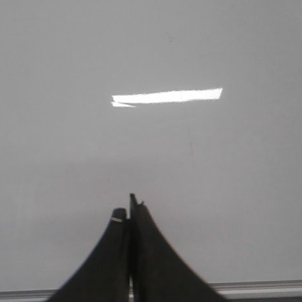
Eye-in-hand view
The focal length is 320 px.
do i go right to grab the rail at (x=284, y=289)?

Yes.

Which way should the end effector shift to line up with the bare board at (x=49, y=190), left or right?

Confirmed: left.

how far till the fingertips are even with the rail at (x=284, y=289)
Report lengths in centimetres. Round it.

It's 20 cm.

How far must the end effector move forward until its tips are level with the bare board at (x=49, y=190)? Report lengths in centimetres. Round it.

22 cm more.

